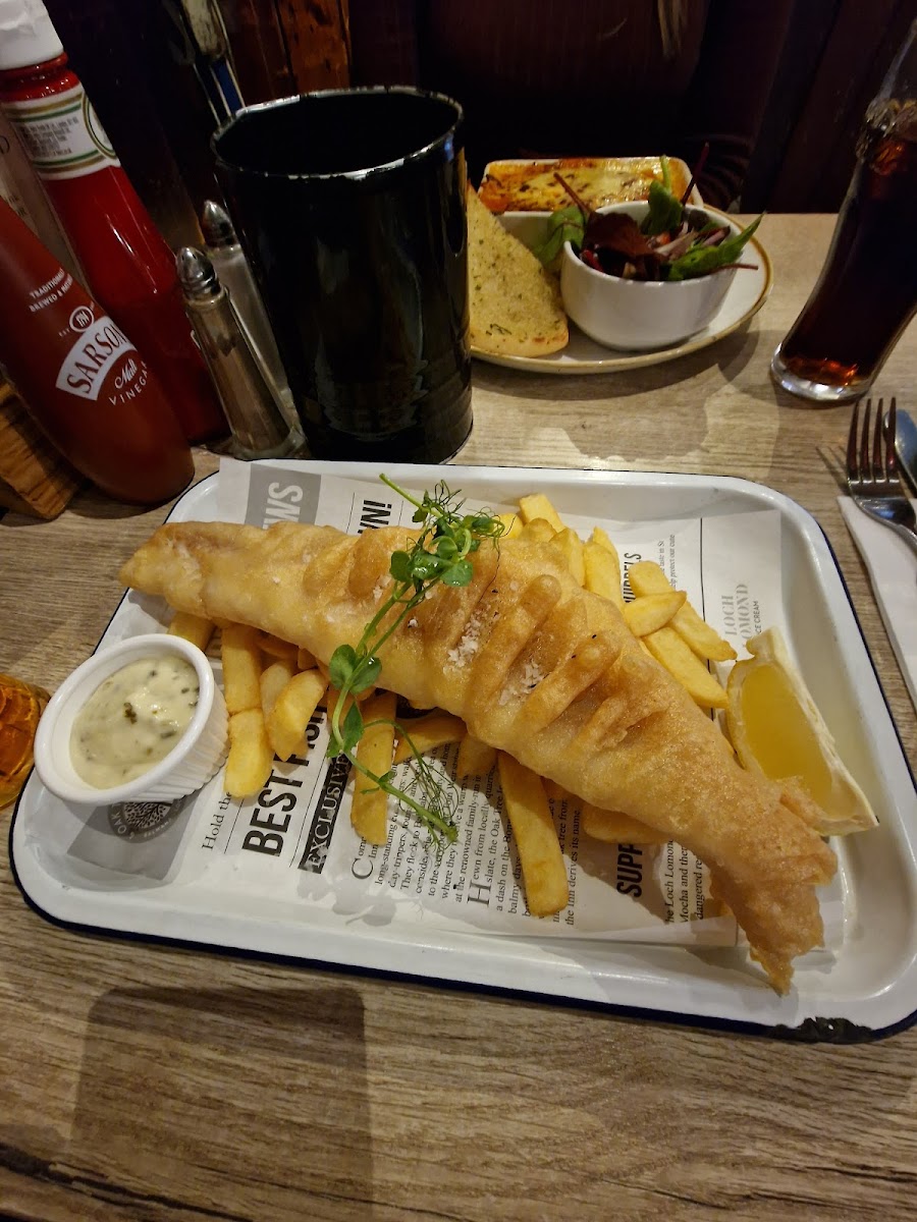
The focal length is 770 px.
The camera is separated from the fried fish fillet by 0.236 m.
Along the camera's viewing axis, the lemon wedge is 0.242 m out.
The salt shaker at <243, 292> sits 0.343 m from the camera.
